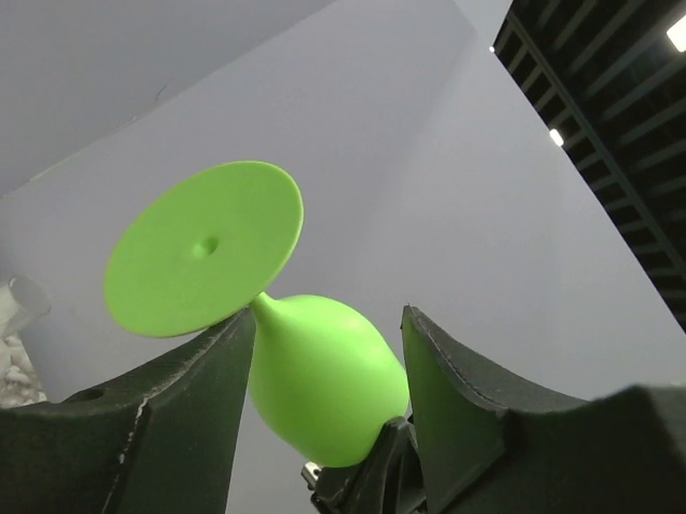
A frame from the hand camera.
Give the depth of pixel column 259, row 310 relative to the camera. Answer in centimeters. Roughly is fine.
17 centimeters, roughly.
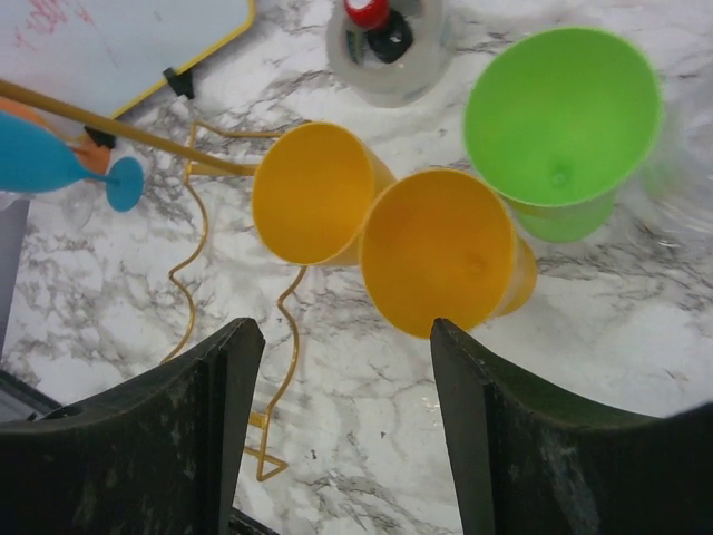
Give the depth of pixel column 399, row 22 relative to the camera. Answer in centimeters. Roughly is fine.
39 centimeters, roughly.
